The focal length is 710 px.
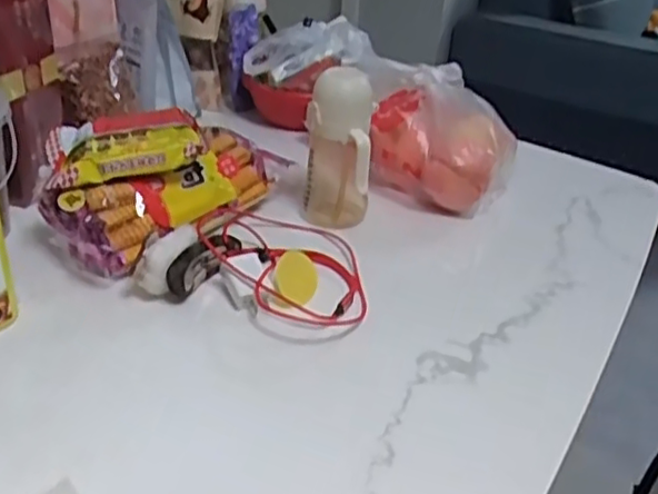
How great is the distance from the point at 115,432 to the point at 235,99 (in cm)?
61.9

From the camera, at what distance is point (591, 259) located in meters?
0.80

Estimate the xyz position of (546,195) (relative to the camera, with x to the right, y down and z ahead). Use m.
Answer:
(0.274, -0.065, 0.899)

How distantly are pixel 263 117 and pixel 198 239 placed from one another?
42.7 cm

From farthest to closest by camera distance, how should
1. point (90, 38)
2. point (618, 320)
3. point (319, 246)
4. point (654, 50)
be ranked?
point (654, 50)
point (90, 38)
point (319, 246)
point (618, 320)

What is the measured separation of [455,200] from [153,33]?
464 mm

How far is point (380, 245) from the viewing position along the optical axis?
33.29 inches

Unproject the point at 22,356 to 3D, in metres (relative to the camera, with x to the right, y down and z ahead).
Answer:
(-0.273, 0.098, 0.624)

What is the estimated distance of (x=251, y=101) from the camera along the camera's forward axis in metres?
1.07

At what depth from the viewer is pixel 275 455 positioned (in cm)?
60.7

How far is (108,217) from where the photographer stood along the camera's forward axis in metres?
0.69

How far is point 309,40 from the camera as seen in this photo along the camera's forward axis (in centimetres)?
97.1

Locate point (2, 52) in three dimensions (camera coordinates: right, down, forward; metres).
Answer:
(-0.337, -0.200, 0.722)

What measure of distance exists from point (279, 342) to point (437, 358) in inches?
5.55

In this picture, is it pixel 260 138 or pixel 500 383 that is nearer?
pixel 500 383

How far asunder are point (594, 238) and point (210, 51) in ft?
1.94

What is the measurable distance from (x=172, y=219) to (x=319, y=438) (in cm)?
26.9

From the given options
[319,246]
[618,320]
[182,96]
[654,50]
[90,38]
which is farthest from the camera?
[654,50]

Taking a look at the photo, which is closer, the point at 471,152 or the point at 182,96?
the point at 471,152

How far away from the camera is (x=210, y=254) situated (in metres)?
0.69

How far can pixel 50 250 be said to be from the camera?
0.74m

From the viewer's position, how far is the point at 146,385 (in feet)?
2.02
